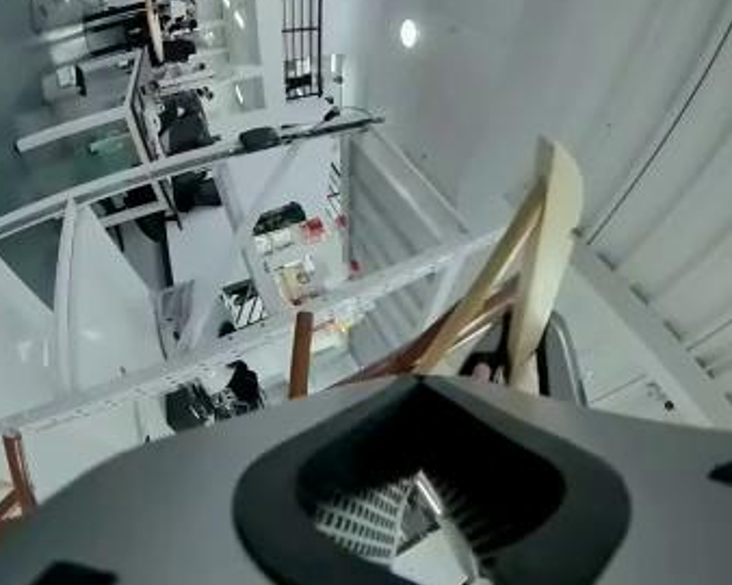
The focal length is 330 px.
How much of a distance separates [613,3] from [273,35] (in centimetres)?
500.2

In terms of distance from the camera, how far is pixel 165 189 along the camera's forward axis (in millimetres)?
1909

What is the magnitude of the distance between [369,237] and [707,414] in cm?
159.3

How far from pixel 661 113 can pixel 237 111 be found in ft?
19.972

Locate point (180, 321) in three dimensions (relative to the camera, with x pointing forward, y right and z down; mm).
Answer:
(1079, -622, 113)

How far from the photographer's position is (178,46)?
121.98 inches

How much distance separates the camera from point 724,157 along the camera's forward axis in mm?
653

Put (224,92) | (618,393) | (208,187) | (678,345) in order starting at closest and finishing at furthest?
(678,345) → (618,393) → (208,187) → (224,92)

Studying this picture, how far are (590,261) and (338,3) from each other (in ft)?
17.728

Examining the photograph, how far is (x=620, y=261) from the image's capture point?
4.075ft

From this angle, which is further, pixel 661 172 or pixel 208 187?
pixel 208 187

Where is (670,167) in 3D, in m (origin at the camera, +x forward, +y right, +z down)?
(0.855, 1.148, -0.430)

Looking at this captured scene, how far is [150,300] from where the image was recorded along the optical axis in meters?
1.080

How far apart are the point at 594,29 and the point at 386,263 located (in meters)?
1.279

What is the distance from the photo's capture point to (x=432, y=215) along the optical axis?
75.0 cm

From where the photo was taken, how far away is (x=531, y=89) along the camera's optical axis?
1258 mm

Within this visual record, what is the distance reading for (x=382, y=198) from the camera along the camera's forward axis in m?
0.924

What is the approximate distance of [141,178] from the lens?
733 millimetres

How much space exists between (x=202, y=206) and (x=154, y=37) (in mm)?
2136

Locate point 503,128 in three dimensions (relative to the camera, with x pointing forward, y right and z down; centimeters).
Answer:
(153.6, 74.5, -89.0)

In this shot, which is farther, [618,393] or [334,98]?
[334,98]

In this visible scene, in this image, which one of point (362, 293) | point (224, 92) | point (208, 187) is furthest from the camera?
point (224, 92)
